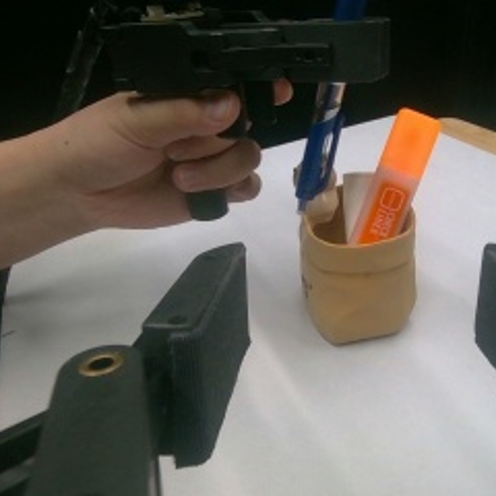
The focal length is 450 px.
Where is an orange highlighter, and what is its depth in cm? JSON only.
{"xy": [393, 180], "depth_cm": 25.7}
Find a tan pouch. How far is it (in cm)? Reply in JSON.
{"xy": [358, 280], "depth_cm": 25.1}
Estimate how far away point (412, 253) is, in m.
0.258
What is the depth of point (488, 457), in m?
0.218
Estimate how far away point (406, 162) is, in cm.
25.7
